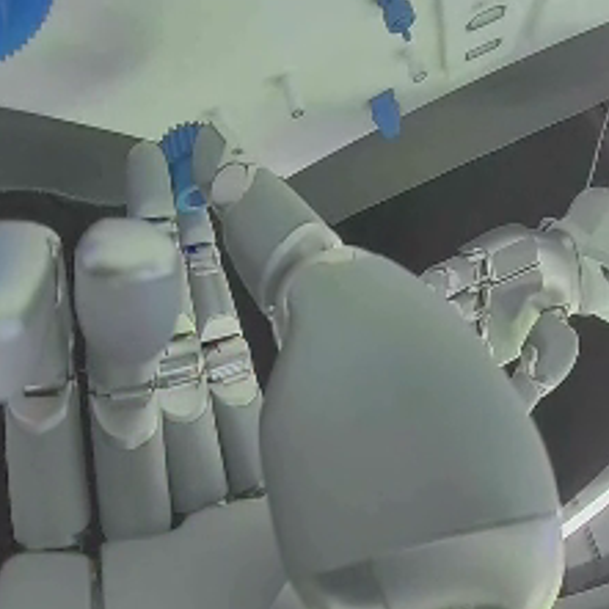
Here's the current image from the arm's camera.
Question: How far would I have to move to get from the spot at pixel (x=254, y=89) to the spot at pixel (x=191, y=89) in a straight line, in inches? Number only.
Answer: 1.6

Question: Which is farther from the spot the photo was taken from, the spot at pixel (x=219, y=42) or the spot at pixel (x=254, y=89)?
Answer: spot at pixel (x=254, y=89)

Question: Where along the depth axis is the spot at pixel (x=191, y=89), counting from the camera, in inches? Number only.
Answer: 6.9

